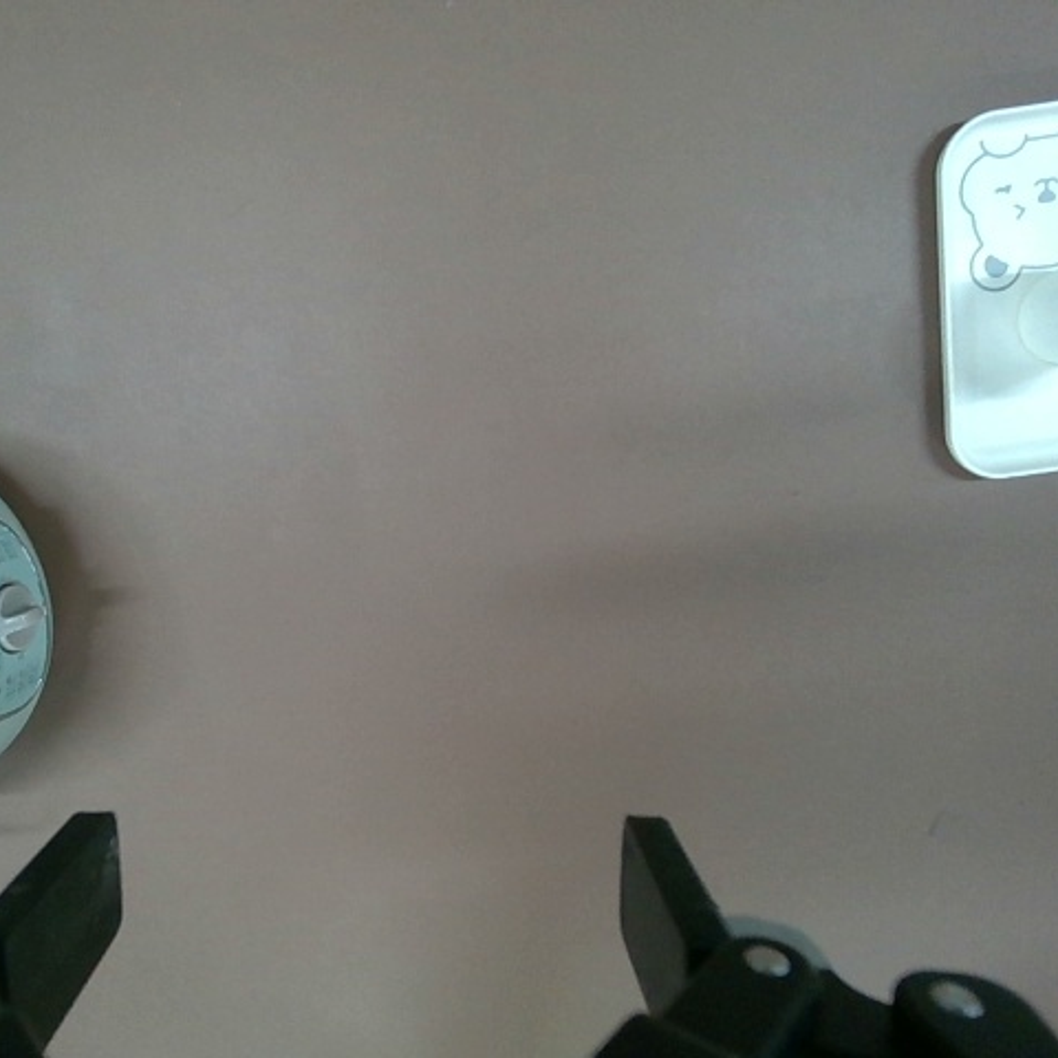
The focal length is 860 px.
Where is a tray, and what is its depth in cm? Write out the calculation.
Position in the image: (988, 419)
Edge pixels: (1028, 106), (1028, 474)
Span in pixels = 474 - 106 = 368 px
True span ≈ 22.2 cm
Distance = focal length · true span / span in pixels = 860 · 22.2 / 368 = 51.9 cm
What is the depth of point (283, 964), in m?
0.62
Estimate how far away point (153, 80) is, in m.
0.53
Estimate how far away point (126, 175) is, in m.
0.54
